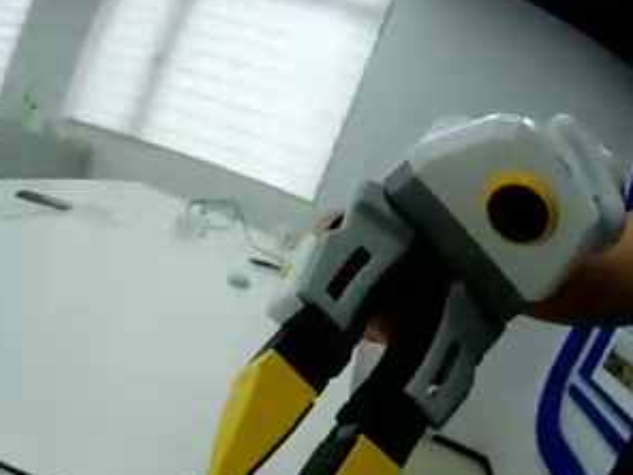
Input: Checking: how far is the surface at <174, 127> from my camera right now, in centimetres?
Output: ~256.9 centimetres
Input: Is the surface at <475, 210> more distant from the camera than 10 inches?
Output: No
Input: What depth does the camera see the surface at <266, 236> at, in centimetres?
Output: ~198.5 centimetres
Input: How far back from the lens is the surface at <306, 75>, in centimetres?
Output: ~245.4 centimetres
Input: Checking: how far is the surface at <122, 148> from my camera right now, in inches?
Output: ~102.2 inches
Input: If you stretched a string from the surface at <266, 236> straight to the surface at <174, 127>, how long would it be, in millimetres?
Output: ~1075 millimetres
